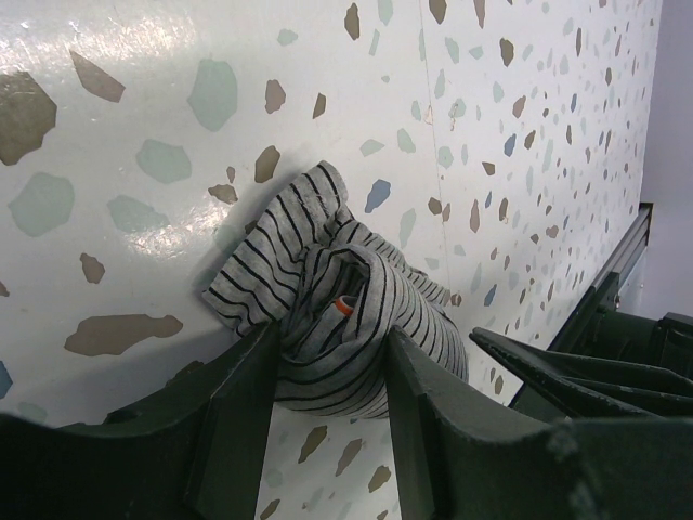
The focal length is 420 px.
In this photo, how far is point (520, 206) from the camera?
0.306m

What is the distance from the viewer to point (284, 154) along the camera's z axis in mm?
149

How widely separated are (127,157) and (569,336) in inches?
17.86

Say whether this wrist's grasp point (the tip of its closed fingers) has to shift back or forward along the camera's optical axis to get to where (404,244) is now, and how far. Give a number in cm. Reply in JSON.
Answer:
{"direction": "forward", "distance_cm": 6.3}

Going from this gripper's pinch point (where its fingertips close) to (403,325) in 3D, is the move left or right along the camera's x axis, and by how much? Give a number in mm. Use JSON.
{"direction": "right", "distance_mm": 25}

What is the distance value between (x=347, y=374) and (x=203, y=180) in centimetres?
7.6

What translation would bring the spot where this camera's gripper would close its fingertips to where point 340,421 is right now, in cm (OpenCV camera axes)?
(0.2, 5.1, 5.1)

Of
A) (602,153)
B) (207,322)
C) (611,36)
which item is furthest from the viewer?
(602,153)

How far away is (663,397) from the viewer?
141 mm

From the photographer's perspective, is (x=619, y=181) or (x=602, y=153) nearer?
(x=602, y=153)

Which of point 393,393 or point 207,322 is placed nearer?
point 393,393

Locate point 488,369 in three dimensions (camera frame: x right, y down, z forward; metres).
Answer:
(0.102, 0.080, 0.318)

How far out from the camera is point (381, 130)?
0.604 ft

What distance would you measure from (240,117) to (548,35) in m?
0.257

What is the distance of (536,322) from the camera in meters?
0.376

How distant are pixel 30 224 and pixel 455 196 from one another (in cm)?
19.5

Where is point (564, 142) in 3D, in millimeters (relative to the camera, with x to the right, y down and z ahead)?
(175, -100, 348)

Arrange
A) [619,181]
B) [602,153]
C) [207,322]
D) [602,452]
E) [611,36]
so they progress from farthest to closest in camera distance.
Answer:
1. [619,181]
2. [602,153]
3. [611,36]
4. [207,322]
5. [602,452]

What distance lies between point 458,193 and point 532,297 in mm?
164

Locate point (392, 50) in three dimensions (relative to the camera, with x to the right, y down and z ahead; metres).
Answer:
(0.017, -0.091, 0.180)

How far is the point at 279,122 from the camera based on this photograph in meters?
0.146

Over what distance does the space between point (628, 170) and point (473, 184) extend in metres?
0.399

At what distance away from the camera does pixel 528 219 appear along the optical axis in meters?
0.321

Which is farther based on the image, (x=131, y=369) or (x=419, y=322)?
(x=419, y=322)

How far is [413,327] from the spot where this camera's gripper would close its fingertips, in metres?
0.030

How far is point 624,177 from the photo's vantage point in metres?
0.521

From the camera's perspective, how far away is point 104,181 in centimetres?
11.0
